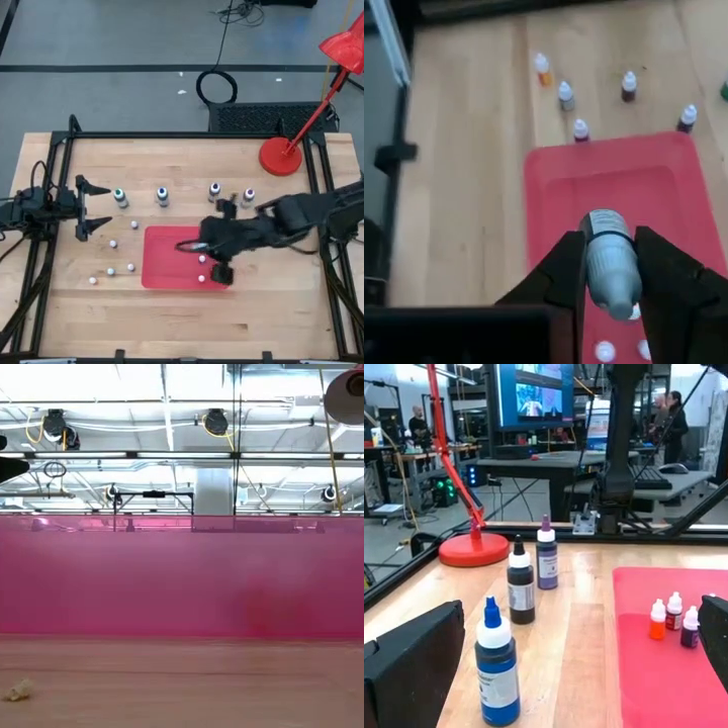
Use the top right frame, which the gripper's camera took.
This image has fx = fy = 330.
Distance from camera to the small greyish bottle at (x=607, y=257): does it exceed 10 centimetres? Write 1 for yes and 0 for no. 0
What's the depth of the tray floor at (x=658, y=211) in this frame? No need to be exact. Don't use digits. thirty-eight centimetres
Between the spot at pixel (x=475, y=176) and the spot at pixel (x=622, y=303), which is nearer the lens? the spot at pixel (x=622, y=303)
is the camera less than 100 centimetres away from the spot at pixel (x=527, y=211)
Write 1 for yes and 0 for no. 1
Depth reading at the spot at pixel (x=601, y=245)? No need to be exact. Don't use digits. nine centimetres
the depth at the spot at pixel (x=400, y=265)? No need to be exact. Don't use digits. forty centimetres
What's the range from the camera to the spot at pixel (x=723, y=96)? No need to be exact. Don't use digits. forty-two centimetres
